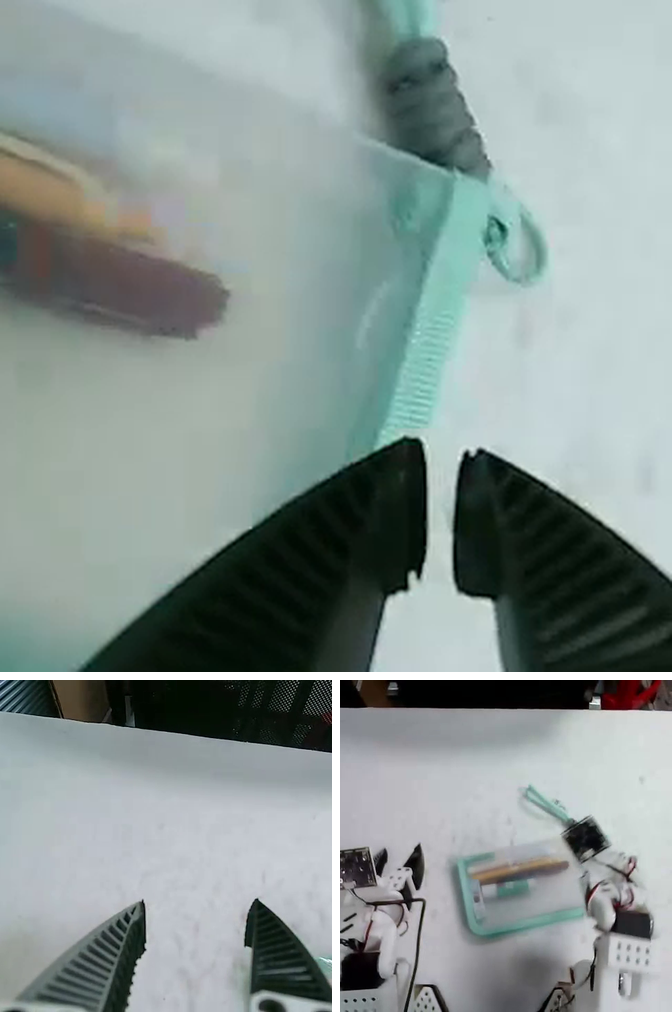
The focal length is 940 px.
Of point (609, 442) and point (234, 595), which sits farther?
point (609, 442)

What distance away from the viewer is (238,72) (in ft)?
0.753

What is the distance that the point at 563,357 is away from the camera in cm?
24.5

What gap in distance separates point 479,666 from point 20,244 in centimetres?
14.0

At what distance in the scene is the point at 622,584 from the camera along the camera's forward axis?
9.7 centimetres

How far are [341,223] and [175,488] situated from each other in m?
0.074

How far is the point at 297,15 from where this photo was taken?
237 mm

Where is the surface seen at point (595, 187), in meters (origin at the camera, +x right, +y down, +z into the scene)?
(0.072, -0.042, 0.258)

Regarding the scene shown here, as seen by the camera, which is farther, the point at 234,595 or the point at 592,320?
the point at 592,320

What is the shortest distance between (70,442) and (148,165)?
0.206 ft

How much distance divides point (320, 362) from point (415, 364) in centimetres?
2.3

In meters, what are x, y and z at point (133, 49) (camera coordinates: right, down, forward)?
(-0.045, -0.064, 0.221)

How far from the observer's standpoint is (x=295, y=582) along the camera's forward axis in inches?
4.10

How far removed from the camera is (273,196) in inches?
9.04

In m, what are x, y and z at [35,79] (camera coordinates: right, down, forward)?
(-0.063, -0.055, 0.214)

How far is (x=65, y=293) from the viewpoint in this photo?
211 millimetres

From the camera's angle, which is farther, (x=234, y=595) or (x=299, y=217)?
(x=299, y=217)

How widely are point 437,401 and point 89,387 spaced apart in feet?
0.260

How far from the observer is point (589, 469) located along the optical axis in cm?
24.3

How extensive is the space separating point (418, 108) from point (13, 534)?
134 millimetres

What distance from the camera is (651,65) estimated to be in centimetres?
27.3
